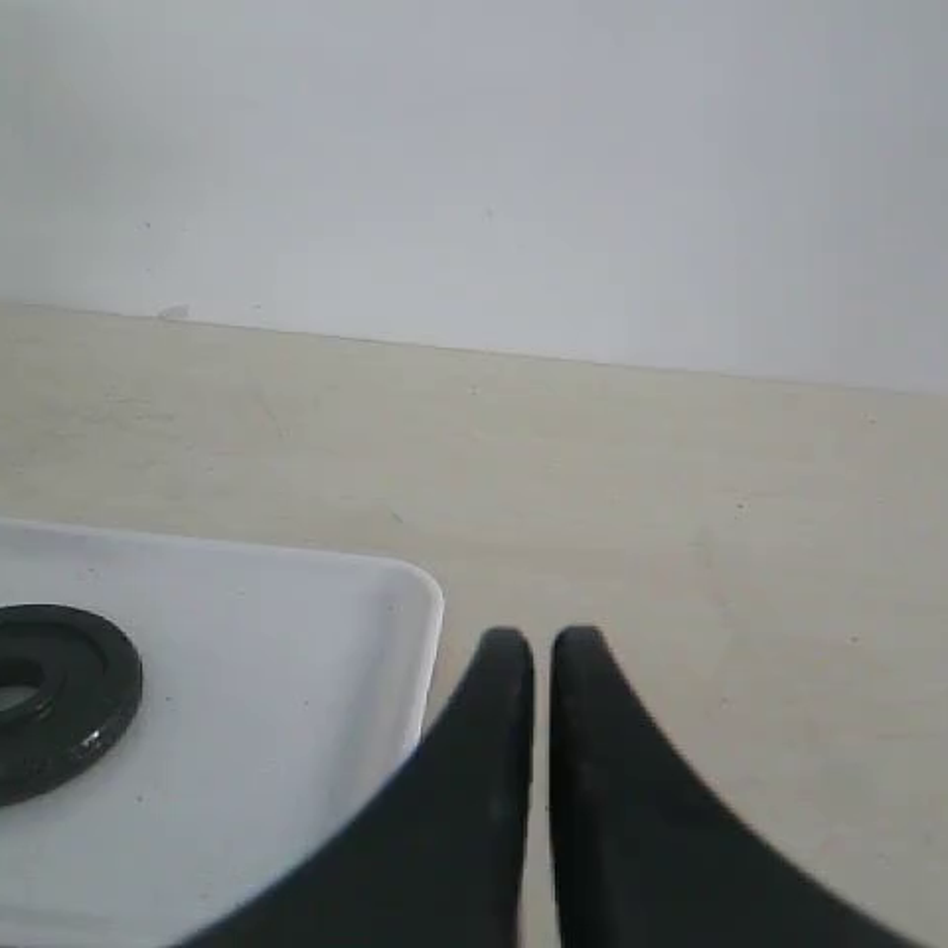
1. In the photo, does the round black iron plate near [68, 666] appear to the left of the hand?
yes
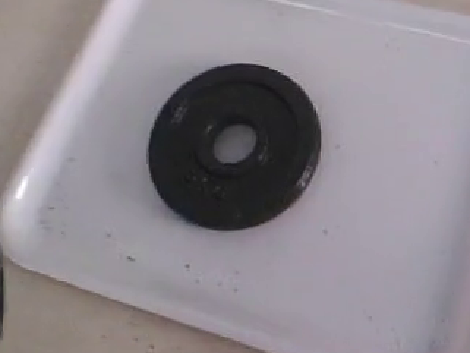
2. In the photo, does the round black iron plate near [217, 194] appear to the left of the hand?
yes
